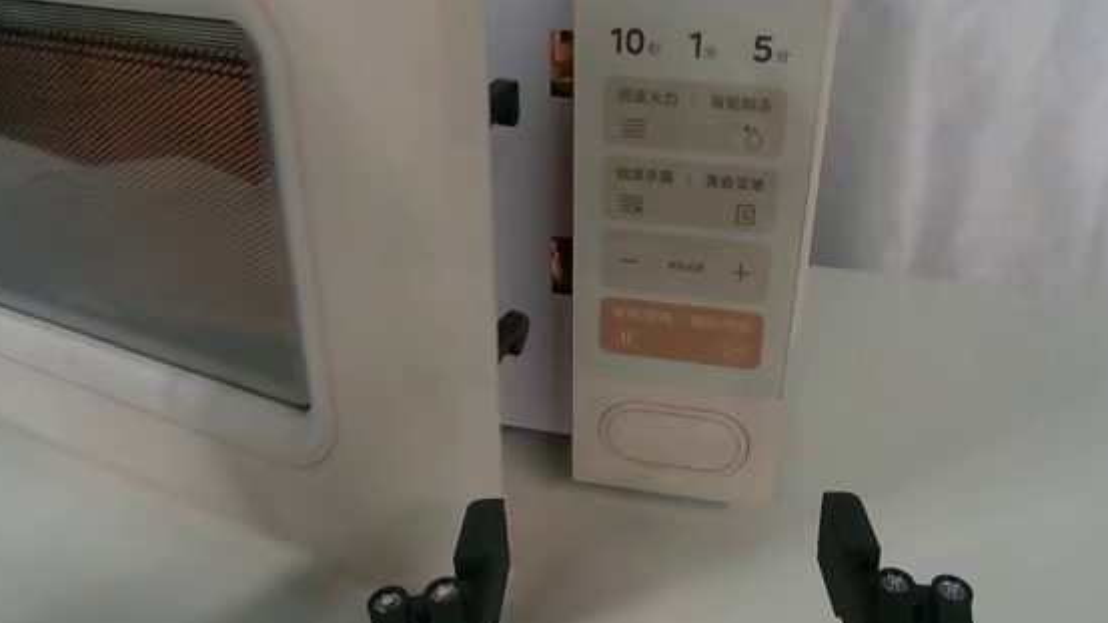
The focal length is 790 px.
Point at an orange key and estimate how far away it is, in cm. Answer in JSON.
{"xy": [678, 331], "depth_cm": 28.5}
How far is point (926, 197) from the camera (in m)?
0.611
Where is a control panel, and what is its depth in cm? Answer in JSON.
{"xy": [698, 173], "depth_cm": 26.1}
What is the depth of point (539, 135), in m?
0.276
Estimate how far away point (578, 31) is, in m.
0.250
